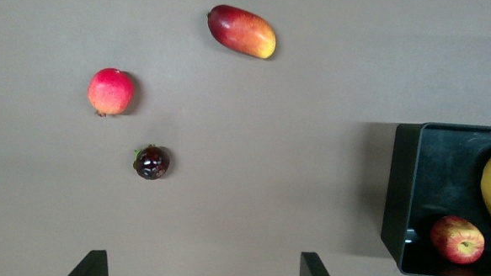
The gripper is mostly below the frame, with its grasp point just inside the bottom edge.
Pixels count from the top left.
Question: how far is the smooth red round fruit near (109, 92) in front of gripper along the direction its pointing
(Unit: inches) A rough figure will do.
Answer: ~15 in

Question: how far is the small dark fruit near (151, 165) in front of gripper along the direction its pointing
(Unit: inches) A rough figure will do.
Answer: ~16 in

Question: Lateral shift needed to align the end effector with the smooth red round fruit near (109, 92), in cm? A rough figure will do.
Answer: 18 cm to the left

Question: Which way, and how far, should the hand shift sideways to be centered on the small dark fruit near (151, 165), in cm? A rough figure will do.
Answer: 12 cm to the left

